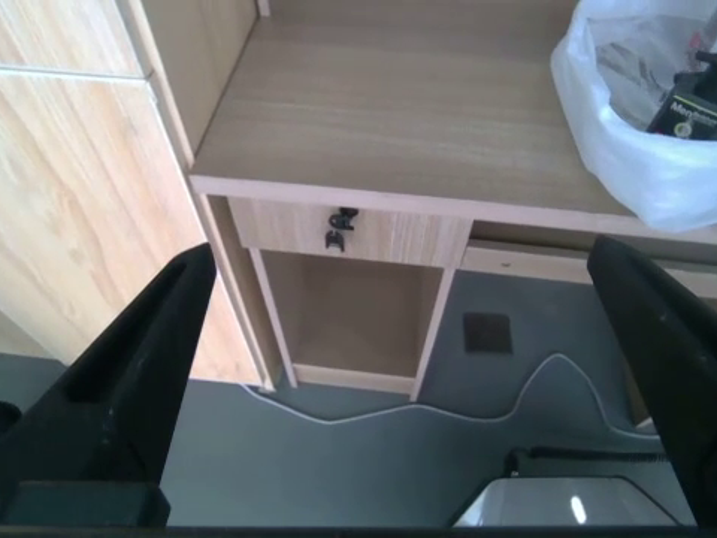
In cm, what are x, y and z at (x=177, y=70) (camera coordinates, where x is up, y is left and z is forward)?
(19.5, 17.9, 49.2)

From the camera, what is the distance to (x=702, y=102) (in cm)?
47.7

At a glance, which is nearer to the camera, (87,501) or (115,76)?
(87,501)

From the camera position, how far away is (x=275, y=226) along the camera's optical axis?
2.011 ft

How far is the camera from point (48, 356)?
1.05 meters

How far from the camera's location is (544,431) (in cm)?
108.7

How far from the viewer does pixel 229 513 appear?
0.99m

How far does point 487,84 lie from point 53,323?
84.5 cm

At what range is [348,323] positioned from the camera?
1.08 metres

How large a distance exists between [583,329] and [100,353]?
1.29 m

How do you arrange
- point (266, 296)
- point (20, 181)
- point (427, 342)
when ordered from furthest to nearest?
point (427, 342)
point (266, 296)
point (20, 181)

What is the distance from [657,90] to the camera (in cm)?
63.0

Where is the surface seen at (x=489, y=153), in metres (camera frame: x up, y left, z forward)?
(0.130, -0.148, 0.565)

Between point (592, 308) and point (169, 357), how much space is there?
1333 millimetres

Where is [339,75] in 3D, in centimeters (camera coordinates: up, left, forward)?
(24.7, 2.4, 64.3)

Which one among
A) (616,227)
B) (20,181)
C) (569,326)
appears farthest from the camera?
(569,326)

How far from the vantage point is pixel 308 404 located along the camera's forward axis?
3.658ft

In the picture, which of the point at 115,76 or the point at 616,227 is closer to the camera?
the point at 115,76

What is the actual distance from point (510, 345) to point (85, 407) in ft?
3.96

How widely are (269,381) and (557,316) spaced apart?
2.387 ft

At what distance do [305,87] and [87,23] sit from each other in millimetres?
267

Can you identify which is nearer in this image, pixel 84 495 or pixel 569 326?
pixel 84 495

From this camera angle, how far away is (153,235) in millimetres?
642
